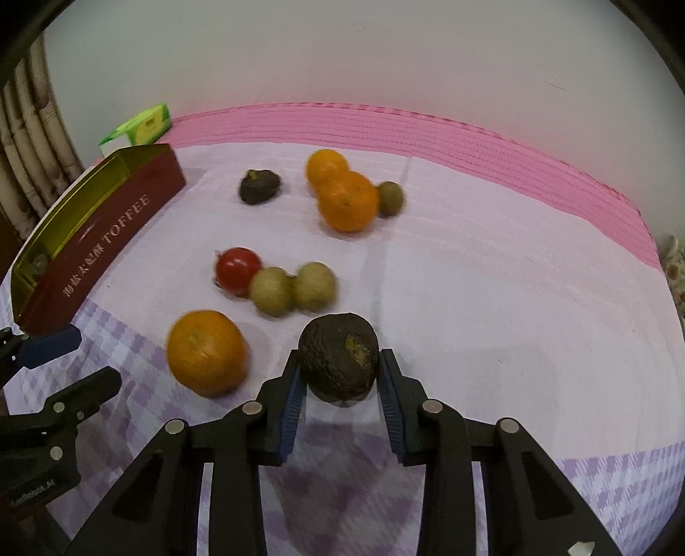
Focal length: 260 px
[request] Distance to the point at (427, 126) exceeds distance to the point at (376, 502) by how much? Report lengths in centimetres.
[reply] Approx. 20.3cm.
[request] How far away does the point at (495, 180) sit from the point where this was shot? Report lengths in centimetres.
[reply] Approx. 22.4cm.
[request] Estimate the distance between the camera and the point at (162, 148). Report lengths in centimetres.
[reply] Approx. 20.3cm.
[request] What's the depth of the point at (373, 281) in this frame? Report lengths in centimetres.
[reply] Approx. 15.5cm.
